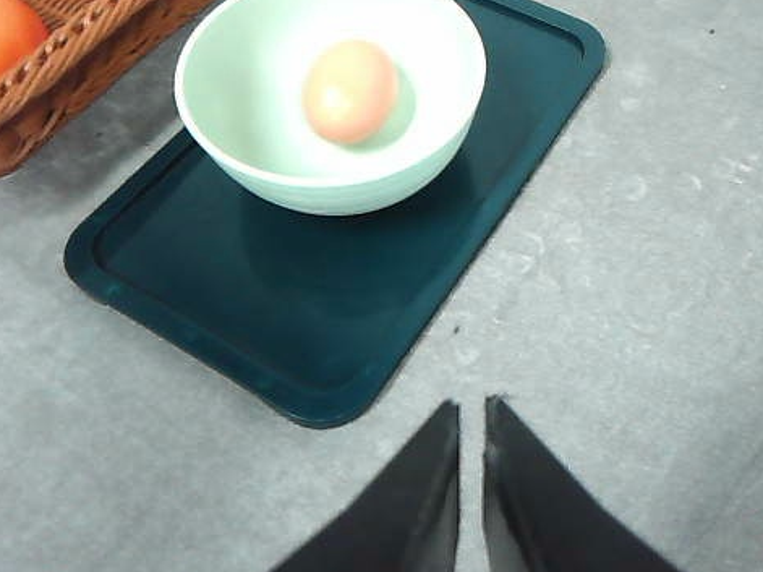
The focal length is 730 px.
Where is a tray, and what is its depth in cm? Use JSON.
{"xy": [303, 307], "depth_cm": 32.7}
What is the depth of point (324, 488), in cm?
28.9
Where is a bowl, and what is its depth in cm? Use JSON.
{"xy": [247, 59], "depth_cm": 35.3}
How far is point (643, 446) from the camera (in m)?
0.30
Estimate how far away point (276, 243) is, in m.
0.34
